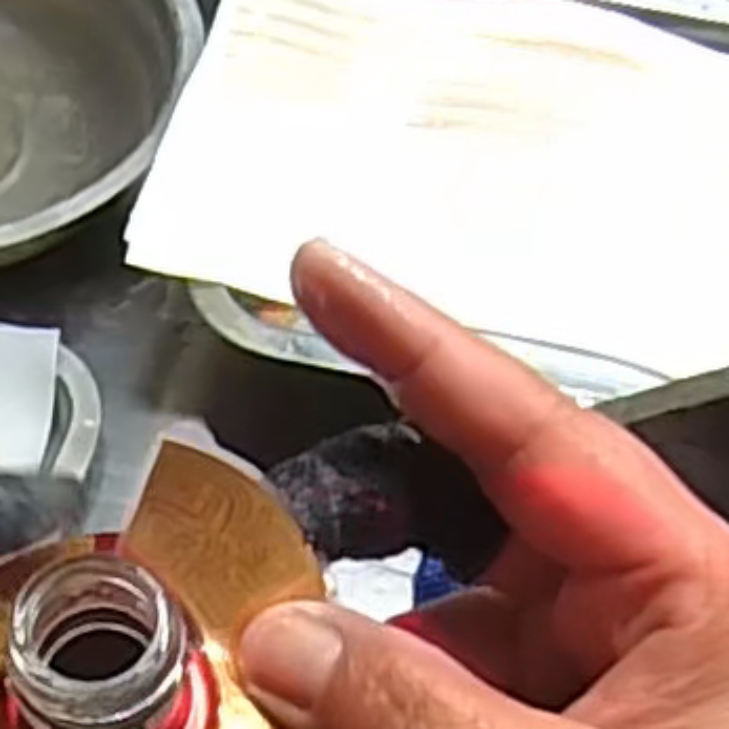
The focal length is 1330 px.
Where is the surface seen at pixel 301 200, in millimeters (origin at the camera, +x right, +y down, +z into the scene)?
(-21, -55, 454)

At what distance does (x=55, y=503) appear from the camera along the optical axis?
8.71 inches

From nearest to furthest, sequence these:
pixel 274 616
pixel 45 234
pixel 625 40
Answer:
1. pixel 274 616
2. pixel 45 234
3. pixel 625 40

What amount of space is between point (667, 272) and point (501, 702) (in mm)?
288

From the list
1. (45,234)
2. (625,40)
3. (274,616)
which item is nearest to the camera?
(274,616)

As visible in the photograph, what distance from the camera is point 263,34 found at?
0.486 m

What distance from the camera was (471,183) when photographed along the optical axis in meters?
0.475

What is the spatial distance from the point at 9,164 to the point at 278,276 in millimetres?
139

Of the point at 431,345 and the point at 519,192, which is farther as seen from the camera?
the point at 519,192

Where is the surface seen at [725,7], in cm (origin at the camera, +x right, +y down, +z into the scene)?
(13.4, -13.2, 52.9)

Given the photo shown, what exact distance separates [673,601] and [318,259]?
7.6cm

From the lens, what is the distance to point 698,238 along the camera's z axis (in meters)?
0.475

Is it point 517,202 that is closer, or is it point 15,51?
point 517,202

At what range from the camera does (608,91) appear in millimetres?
505

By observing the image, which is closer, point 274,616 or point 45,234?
point 274,616

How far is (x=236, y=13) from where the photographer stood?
487mm

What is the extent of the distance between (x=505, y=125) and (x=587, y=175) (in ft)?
0.112

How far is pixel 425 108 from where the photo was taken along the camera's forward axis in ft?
1.605

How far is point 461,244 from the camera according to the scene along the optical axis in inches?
18.15

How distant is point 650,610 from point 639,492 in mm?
18

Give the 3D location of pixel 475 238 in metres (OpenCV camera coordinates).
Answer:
(0.037, -0.042, 0.464)

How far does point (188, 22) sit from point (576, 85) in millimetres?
145

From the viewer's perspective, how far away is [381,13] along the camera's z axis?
51.3cm
